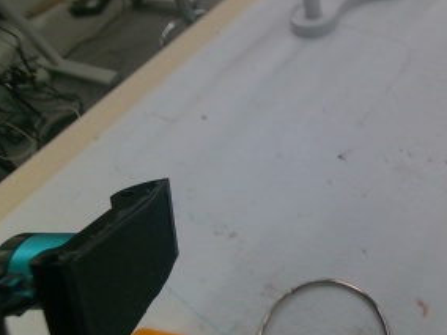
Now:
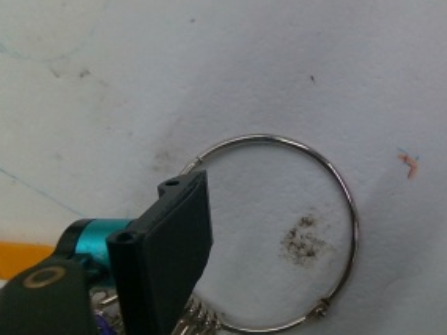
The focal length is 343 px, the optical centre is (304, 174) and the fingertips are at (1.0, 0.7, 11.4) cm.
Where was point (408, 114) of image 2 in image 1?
[421, 275]
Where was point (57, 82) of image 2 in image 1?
[215, 238]
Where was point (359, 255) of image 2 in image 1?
out of view
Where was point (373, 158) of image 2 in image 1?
[400, 301]
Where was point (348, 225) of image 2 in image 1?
out of view
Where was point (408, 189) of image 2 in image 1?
[423, 324]
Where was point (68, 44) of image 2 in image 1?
[228, 219]
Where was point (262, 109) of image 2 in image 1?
[334, 265]
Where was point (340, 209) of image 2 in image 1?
[379, 334]
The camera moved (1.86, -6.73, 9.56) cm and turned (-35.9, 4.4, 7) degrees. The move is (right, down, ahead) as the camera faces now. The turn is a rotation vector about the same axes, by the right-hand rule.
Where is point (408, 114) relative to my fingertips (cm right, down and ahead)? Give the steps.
Same point in image 1: (421, 275)
Lens distortion: small
Without the rotation = (421, 275) rotated by (35.9, -4.4, -7) degrees = (392, 39)
Shift in y = 39 - 114 = -75 px
Pixels from centre = 39 - 174 = -135 px
Depth = (focal length * move down - pixels from centre * move ahead) / shift = (343 * (-6.73) - (-135) * 9.56) / (-75) = (-2308.39 - (-1290.6)) / (-75) = -1017.79 / (-75) = 13.6 cm
Right of the camera = (x - centre x) * depth / focal length = (408 - 304) * 13.6 / 343 = 4.1 cm
Down from the camera = (y - centre y) * depth / focal length = (114 - 174) * 13.6 / 343 = -2.4 cm
From the fingertips = (right, down, depth) - fingertips = (4.1, -2.4, 13.6) - (1.0, 0.7, 11.4) = (3.1, -3.1, 2.2) cm
Between the fingers? no
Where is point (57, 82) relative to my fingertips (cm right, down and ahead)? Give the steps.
Same point in image 1: (215, 238)
Lens distortion: small
Without the rotation = (215, 238) rotated by (35.9, -4.4, -7) degrees = (172, 25)
Shift in x = 172 - 57 = 115 px
Pixels from centre = 172 - 304 = -132 px
Depth = (focal length * move right - pixels from centre * move ahead) / shift = (343 * 1.86 - (-132) * 9.56) / 115 = (637.98 - (-1261.92)) / 115 = 1899.9 / 115 = 16.5 cm
Right of the camera = (x - centre x) * depth / focal length = (57 - 304) * 16.5 / 343 = -11.9 cm
Down from the camera = (y - centre y) * depth / focal length = (82 - 174) * 16.5 / 343 = -4.4 cm
From the fingertips = (right, down, depth) - fingertips = (-11.9, -4.4, 16.5) - (1.0, 0.7, 11.4) = (-12.9, -5.1, 5.1) cm
Between the fingers? no
